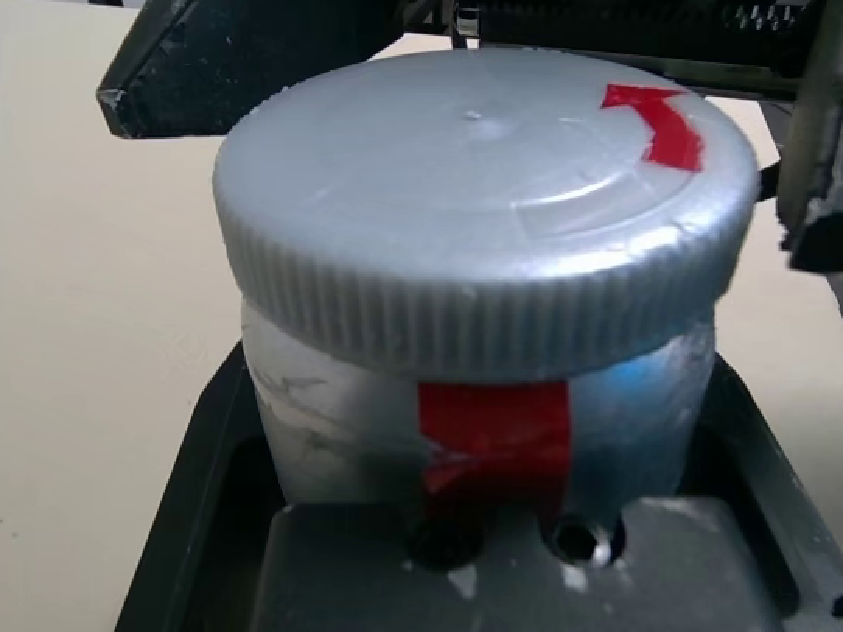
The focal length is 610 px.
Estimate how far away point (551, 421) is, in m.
0.062
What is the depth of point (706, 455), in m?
0.079
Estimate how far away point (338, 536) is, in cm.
6.0
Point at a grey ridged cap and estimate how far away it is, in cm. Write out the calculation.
Position in the image: (448, 215)
Edge pixels: (220, 214), (748, 214)
Size in the image = 748 − 220 = 528 px
Real size ≈ 5.4 cm
Depth = focal length × real size ÷ size in the image = 610 × 5.4 ÷ 528 = 6.2 cm
